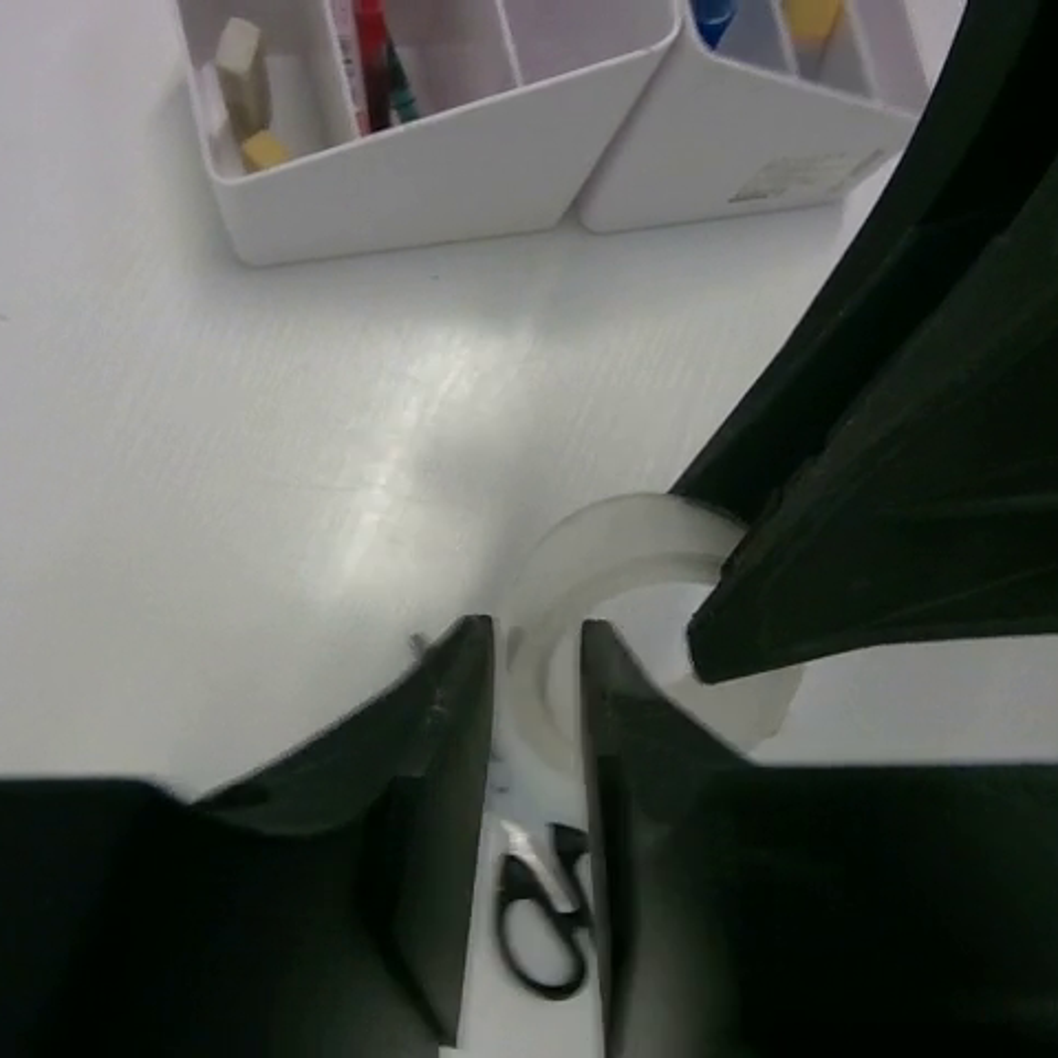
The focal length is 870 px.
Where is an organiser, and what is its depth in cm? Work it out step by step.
Pixel: (481, 170)
Endpoints: (199, 132), (613, 132)
Span in pixels = 613 - 199 = 414 px
Real span: about 13.8 cm
Distance = focal length * real span / span in pixels = 870 * 13.8 / 414 = 29.0 cm
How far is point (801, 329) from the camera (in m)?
0.133
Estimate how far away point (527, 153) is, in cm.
30.0
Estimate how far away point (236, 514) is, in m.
0.336
